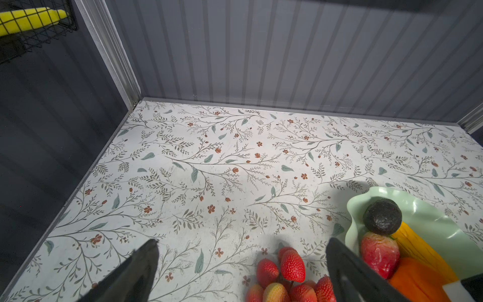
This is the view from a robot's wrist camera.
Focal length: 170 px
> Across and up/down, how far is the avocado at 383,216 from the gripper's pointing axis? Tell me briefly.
It's 247 millimetres to the right and 137 millimetres down.
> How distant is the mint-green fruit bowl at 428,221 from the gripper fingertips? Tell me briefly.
Looks like 424 millimetres.
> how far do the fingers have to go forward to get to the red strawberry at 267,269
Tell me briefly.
Around 98 millimetres forward.
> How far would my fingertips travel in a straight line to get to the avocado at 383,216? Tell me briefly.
That's about 320 millimetres.
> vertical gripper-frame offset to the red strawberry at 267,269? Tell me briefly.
Just 187 millimetres down.
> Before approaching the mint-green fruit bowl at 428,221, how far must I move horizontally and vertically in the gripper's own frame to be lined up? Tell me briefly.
It's 355 millimetres to the right and 166 millimetres down.
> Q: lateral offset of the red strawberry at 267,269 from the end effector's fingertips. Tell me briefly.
Roughly 42 millimetres to the right.
